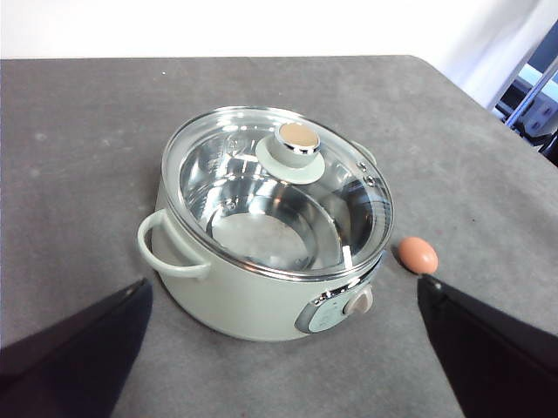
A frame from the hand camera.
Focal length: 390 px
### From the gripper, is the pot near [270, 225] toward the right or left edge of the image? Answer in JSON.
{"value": "left"}

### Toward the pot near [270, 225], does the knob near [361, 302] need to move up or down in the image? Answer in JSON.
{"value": "up"}

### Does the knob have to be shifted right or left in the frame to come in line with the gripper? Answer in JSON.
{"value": "left"}

